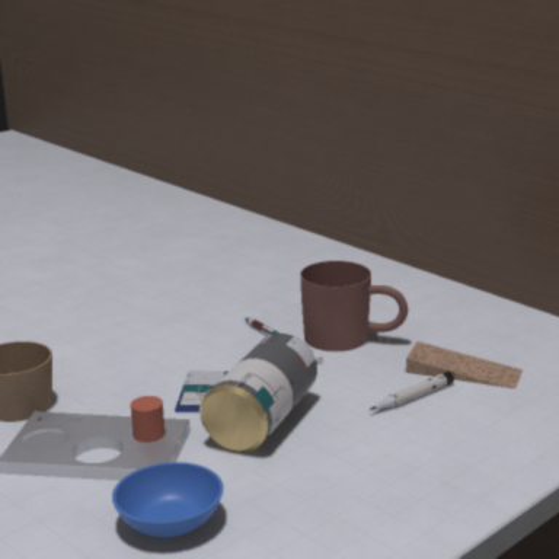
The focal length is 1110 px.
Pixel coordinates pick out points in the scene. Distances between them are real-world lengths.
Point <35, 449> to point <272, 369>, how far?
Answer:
21.8cm.
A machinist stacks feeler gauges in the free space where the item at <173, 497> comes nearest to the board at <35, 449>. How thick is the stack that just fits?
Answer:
1.9cm.
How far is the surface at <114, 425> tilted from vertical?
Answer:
90°.
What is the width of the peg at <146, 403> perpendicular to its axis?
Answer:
2.8cm.
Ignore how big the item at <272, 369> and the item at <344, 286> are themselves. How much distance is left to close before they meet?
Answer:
9.7cm.
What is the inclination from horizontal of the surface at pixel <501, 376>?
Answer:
8°.
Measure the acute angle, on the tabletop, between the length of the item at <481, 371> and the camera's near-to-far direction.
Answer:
68°.
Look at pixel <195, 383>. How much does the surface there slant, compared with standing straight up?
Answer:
90°.
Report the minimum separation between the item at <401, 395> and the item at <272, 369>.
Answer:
6.0cm.
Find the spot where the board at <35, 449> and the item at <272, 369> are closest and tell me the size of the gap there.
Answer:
2.0cm.
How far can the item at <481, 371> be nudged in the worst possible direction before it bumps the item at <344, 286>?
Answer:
2.6cm.
